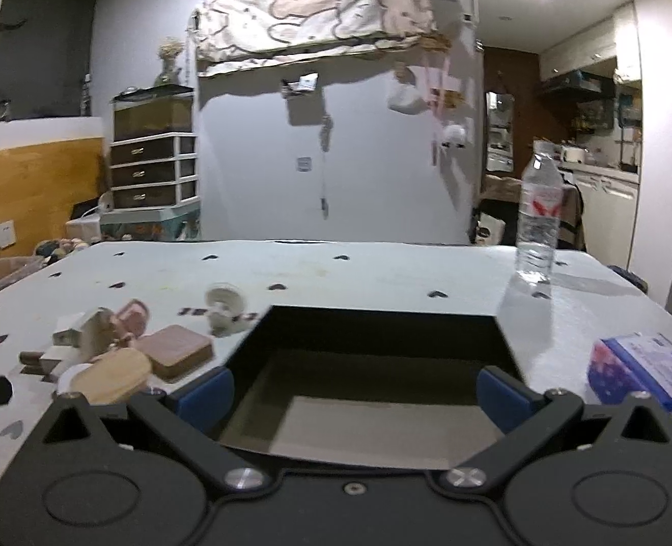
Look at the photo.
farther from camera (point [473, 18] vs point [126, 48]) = Point [126, 48]
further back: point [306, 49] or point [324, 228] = Point [324, 228]
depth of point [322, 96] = 1.34 m
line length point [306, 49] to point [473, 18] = 0.65 m
